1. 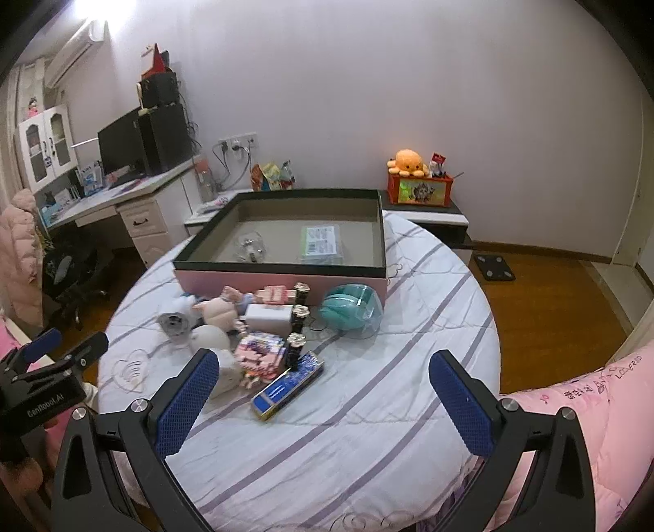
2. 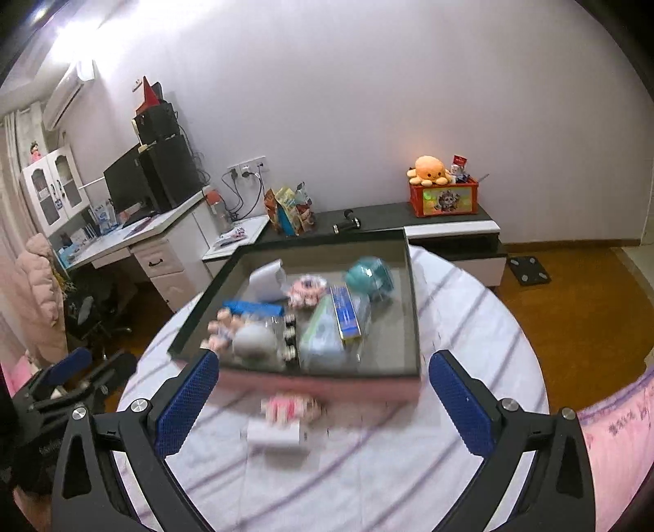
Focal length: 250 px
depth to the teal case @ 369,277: 290 millimeters
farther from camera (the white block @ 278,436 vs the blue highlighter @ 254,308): the blue highlighter
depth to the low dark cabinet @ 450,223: 1010 millimeters
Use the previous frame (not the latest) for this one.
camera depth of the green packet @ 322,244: 335 millimeters
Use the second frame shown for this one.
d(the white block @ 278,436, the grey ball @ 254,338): 96 millimeters
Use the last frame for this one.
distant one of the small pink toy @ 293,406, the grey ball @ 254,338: the grey ball
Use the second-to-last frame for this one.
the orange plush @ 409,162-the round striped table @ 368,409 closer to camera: the round striped table
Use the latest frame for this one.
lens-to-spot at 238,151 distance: 1193 millimeters
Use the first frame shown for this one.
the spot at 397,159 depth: 1105 millimeters
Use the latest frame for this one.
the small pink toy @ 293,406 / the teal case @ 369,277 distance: 166 millimeters
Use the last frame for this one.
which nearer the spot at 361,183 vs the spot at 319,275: the spot at 319,275
